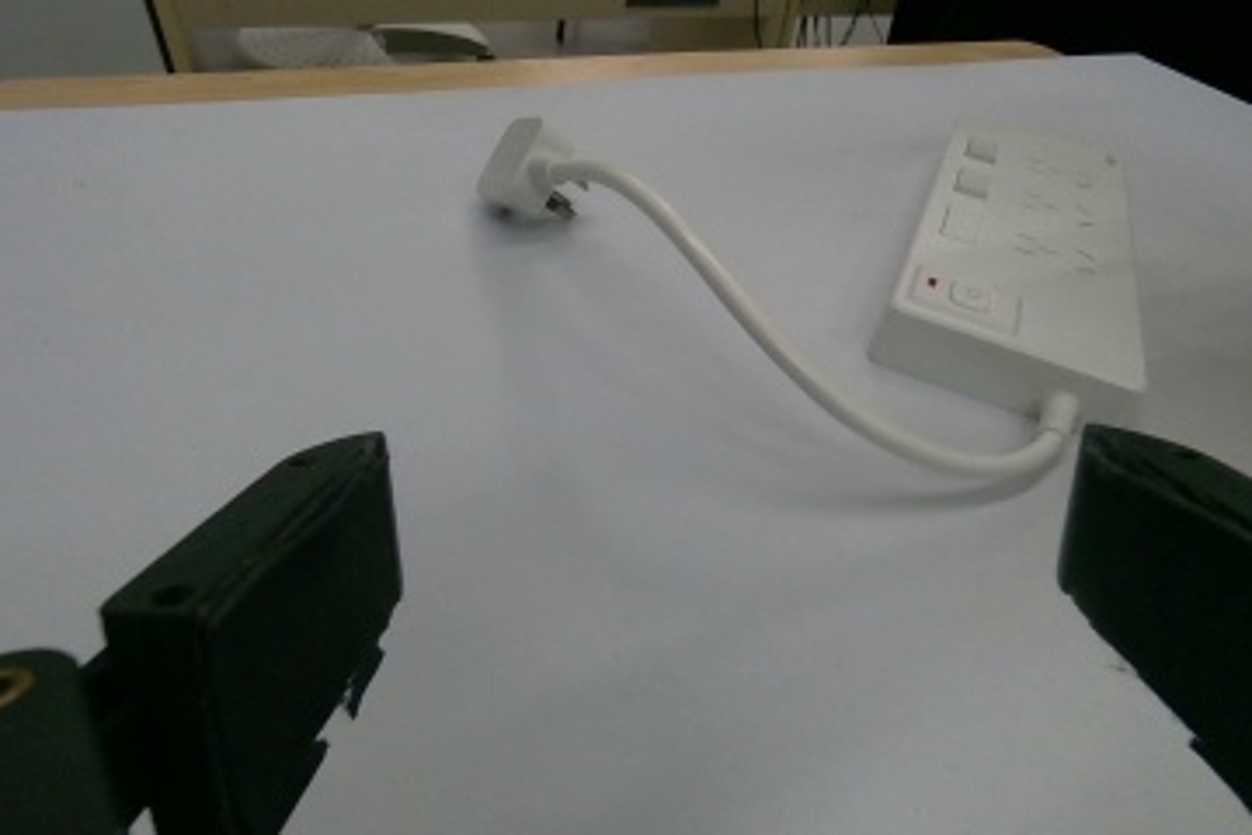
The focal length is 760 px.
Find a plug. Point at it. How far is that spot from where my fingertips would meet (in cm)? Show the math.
Where the fingertips would meet: at (715, 468), depth ≈ 11.4 cm
Plug: at (512, 186), depth ≈ 28.9 cm
Forward = object depth − fingertip depth = 28.9 − 11.4 = 17.5 cm
Right of the fingertips ≈ -6.2 cm
Down from the fingertips ≈ -9.7 cm
Total distance = √(forward² + right² + down²) = √(17.5² + (-6.2)² + (-9.7)²) = 20.9 cm
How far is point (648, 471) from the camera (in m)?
0.221
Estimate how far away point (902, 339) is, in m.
0.261
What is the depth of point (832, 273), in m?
0.312
